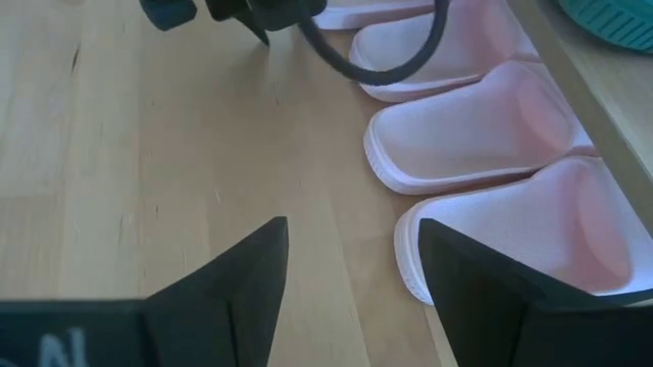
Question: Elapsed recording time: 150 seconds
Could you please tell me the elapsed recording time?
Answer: The elapsed recording time is 150 seconds.

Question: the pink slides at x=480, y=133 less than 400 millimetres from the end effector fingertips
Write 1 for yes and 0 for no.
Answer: 1

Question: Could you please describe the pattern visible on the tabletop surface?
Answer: The surface has a light wood grain with plank seams and a few small dark streaks.

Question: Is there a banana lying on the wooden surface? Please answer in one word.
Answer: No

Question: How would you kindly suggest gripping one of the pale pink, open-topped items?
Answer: Gently pinch its raised rim.

